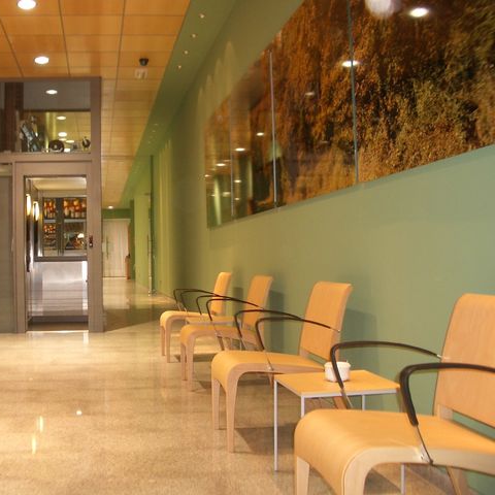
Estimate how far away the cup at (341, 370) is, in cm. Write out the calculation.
Endpoints: (323, 370), (350, 370)
Physical span ≈ 11.8 cm
Span in pixels = 350 - 323 = 27 px
Focal length ≈ 670 px
Distance from the camera = focal length · physical span / span in pixels = 670 · 11.8 / 27 = 292.8 cm
